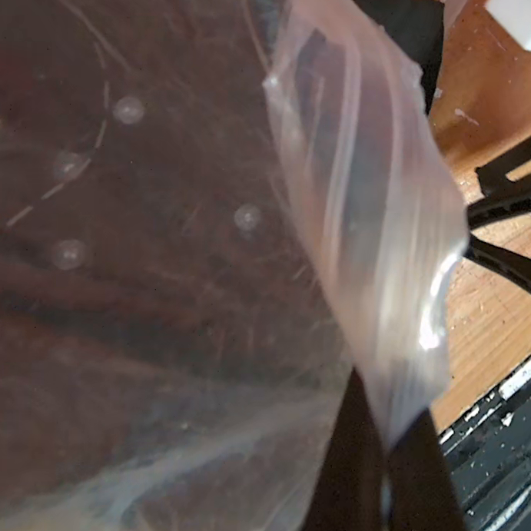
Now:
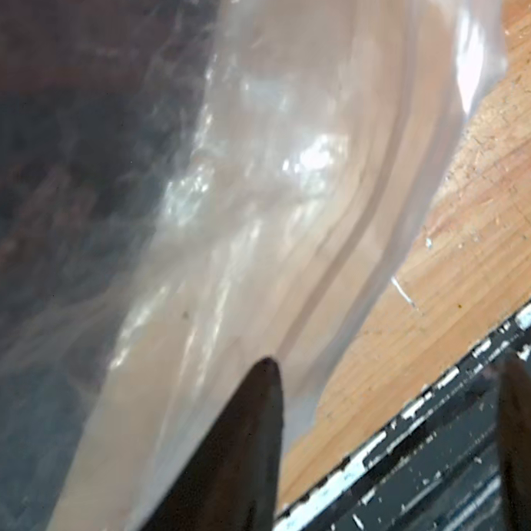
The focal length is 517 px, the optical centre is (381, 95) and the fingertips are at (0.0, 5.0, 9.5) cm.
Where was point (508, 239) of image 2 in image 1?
[490, 323]
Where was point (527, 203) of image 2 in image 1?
[505, 293]
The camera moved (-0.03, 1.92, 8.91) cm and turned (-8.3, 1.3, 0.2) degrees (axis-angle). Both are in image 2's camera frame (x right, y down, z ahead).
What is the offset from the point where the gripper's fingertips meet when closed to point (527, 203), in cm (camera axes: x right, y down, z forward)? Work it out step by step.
Same point in image 1: (505, 293)
Lens distortion: small
Corrected for the turn = (505, 293) rotated by (8.3, -1.3, -0.2) degrees = (488, 210)
Parallax in x = 488 - 527 = -39 px
Pixels from centre = 488 - 381 = 107 px
Depth = (focal length * move right - pixels from centre * move ahead) / parallax = (517 * (-0.03) - 107 * 8.91) / (-39) = (-15.51 - 953.37) / (-39) = -968.88 / (-39) = 24.8 cm
Right of the camera ≈ 7.0 cm
Down from the camera ≈ 4.8 cm
From the fingertips = (right, down, depth) - fingertips = (7.0, 4.8, 24.8) - (0.0, 5.0, 9.5) = (7.0, -0.2, 15.3) cm
If I closed now, would that point be between the fingertips? no
